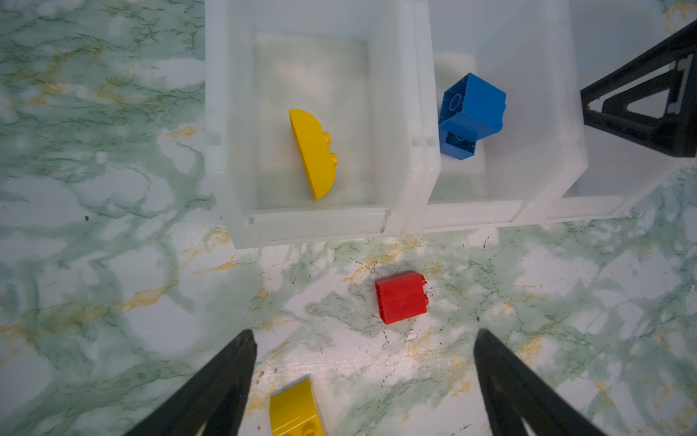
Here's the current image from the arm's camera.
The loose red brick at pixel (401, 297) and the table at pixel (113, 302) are 214 millimetres apart.
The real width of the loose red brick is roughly 41 millimetres.
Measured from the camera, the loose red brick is 207 millimetres away.
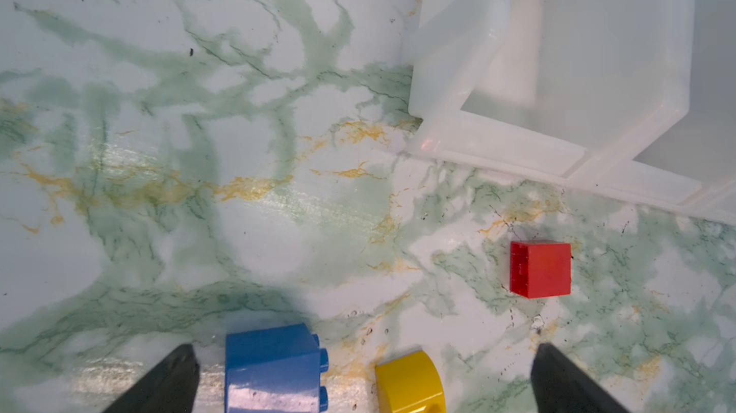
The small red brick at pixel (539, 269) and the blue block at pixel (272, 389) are 173 millimetres apart.
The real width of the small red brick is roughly 42 millimetres.
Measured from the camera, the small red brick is 222 millimetres away.
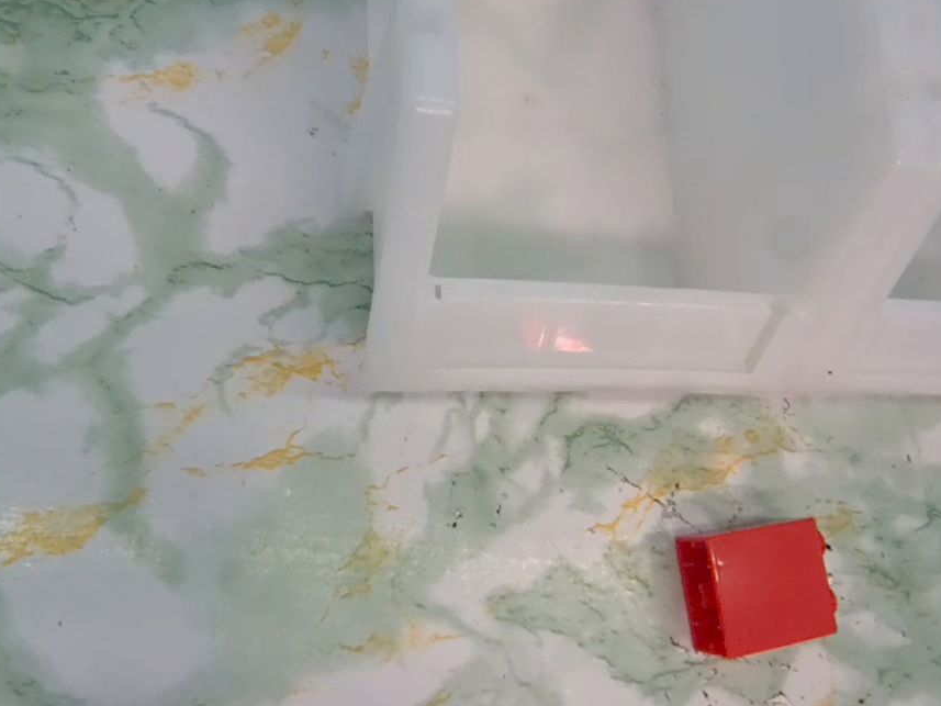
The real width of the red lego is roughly 42 millimetres.
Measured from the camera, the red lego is 211 millimetres away.
